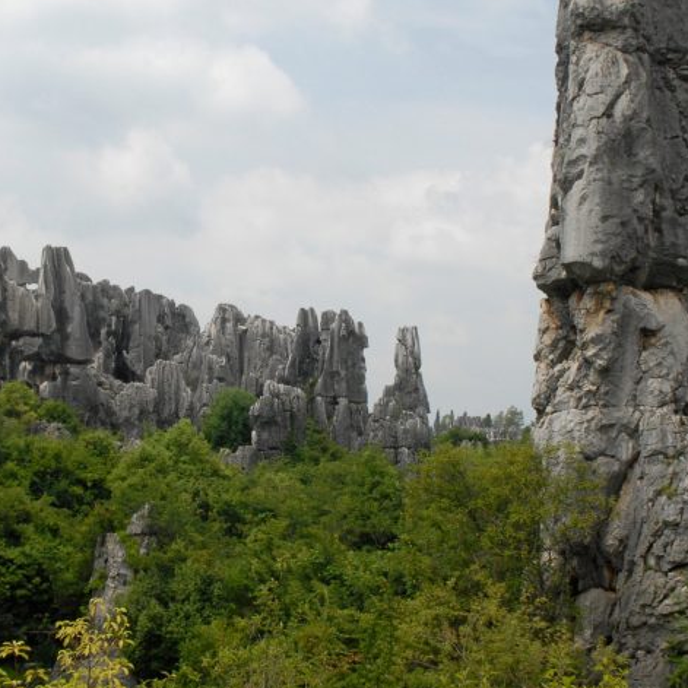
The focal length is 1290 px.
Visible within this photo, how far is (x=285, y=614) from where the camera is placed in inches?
1183

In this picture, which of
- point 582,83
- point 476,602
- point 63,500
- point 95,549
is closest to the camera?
point 476,602

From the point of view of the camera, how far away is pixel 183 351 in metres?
79.2

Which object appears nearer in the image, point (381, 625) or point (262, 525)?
point (381, 625)

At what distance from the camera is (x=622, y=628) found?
68.4ft

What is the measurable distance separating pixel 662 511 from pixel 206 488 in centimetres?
2283

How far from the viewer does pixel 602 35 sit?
22.9m

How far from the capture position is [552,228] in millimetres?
23263

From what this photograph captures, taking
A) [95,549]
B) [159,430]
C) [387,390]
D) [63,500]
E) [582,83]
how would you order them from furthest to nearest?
[387,390] → [159,430] → [63,500] → [95,549] → [582,83]

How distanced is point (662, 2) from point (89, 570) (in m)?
22.0

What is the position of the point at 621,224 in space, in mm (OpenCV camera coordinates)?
(4684, -2023, 21864)

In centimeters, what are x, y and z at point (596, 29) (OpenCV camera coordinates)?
(449, -558, 2293)

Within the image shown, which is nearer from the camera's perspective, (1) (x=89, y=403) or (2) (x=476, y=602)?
(2) (x=476, y=602)

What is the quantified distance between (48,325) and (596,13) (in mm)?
41155

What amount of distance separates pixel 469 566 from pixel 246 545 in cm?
1494

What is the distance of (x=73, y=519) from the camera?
41.3 m

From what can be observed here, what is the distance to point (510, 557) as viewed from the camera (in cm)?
2153

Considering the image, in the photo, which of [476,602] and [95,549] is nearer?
[476,602]

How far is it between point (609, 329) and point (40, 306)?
137 ft

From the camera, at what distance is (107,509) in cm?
3795

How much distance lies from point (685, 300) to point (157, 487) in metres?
19.9

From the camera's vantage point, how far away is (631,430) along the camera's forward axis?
21.8 m

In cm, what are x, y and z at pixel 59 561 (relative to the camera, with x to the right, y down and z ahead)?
(-818, 625, 3701)
